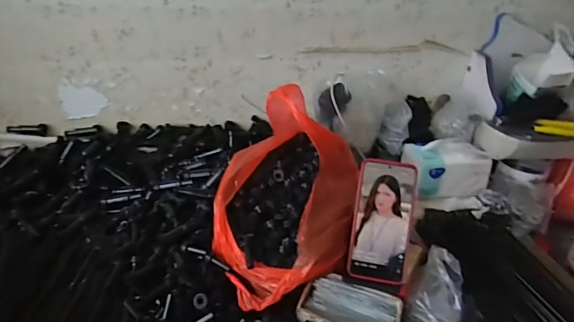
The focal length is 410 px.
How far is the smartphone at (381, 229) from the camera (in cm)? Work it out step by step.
Edge pixels: (394, 161), (376, 282)
True span across the line of sight ~ 16.9 cm
Span in the image = sqrt((394 - 376)**2 + (282 - 161)**2) = 122 px
Depth = focal length * true span / span in the image = 410 * 16.9 / 122 = 56.8 cm
